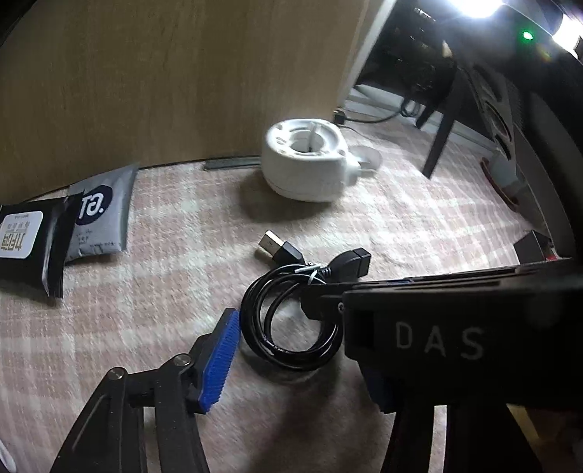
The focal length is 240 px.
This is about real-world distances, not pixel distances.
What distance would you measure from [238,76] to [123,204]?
120 mm

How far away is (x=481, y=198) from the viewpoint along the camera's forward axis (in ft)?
0.890

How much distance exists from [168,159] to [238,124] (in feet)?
0.205

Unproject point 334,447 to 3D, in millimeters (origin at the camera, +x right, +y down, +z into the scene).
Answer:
(23, 117, 92)

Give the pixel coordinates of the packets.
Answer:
(31, 239)

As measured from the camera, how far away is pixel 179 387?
0.057 metres

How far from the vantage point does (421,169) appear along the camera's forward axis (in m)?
0.249

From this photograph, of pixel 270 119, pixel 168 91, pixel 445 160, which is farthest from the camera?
pixel 445 160

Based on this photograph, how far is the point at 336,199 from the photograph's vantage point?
0.558 ft

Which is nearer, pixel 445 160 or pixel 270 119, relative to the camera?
pixel 270 119

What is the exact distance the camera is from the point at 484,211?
25.5 cm

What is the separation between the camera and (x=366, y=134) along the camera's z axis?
0.253 meters

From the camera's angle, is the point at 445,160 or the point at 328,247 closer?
the point at 328,247

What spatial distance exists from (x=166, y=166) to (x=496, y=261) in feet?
1.183

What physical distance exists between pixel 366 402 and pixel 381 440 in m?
0.031

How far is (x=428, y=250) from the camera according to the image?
184mm

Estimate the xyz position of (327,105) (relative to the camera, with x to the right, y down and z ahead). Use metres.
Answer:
(0.029, -0.111, 0.177)

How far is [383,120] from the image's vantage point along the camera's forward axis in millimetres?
290
